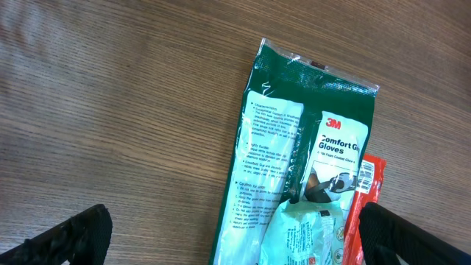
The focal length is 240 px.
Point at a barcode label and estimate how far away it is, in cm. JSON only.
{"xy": [366, 168], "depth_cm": 23.8}
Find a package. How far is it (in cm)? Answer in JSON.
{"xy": [307, 107], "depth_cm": 21.3}
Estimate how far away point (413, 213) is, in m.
0.269
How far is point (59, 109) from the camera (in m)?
0.174
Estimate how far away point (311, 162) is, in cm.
21.6
